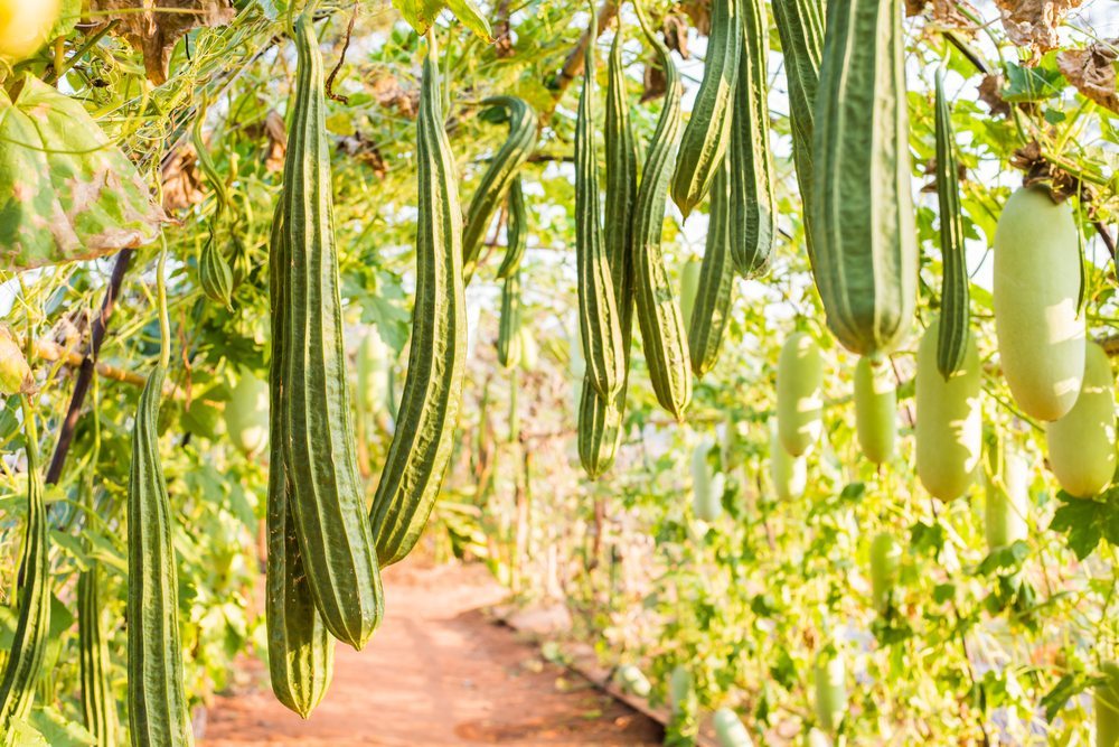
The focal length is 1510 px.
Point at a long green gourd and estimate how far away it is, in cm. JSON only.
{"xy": [322, 379], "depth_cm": 102.1}
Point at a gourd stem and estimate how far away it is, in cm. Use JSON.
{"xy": [162, 307], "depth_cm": 117.5}
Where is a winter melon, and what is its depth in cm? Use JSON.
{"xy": [1038, 304], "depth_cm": 145.3}
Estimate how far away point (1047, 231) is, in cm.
149.1
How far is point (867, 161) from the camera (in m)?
0.897
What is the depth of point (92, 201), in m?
1.048
